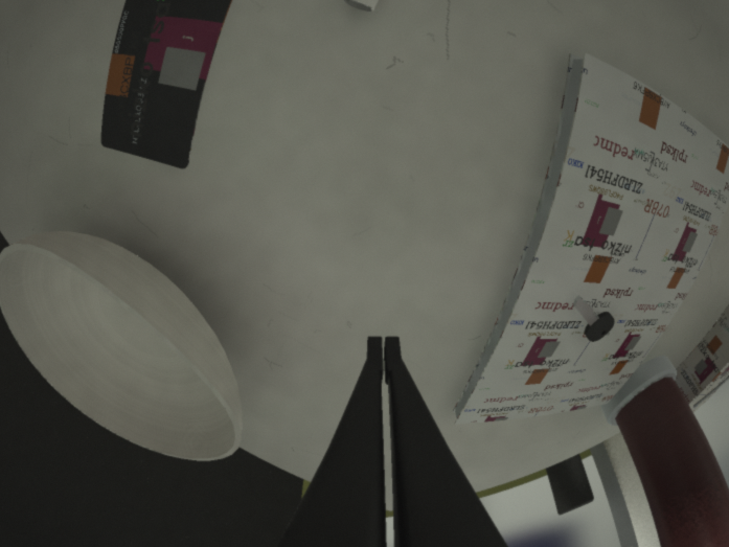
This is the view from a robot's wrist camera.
Distance, the box near x=699, y=358 to the card near x=161, y=72? 48.1 cm
What's the length of the vector from the bowl near x=118, y=345 to the key near x=594, y=321? 31.3 cm
i need the depth for the card near x=161, y=72 8.9 cm
How far is the surface at x=223, y=209 from the surface at x=257, y=532? 55.7 cm
Verify: the box near x=699, y=358 has smaller depth from the camera than the key near x=594, y=321. Reply YES or NO. NO
Estimate, in the real 3D scene, the distance from the surface at x=147, y=466 to the surface at x=190, y=219. 41.7 cm
